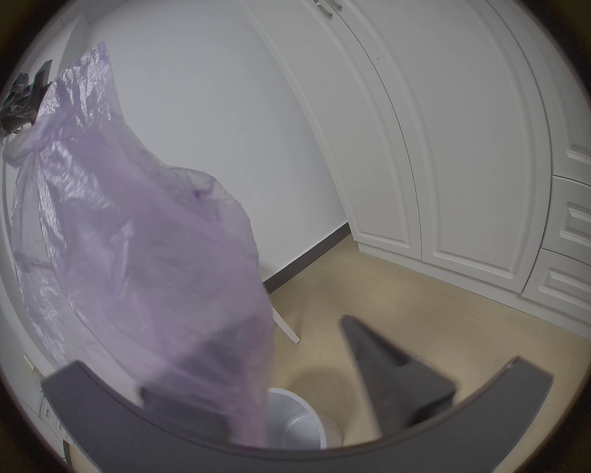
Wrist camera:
**How far away from the viewer does the spot at pixel [341, 380] sit?**
approx. 0.383 metres

**How far away from the viewer does the spot at pixel [311, 98] sit?**
approx. 0.522 metres

**How far away from the viewer does the spot at pixel [373, 264] sit?**
approx. 0.775 metres

**How far away from the viewer does the spot at pixel [341, 130] sit?**
approx. 0.525 metres

**How far away from the viewer does the spot at pixel [405, 290] sit?**
approx. 0.554 metres

**How far away from the viewer does the spot at pixel [297, 209] sit?**
approx. 0.925 metres

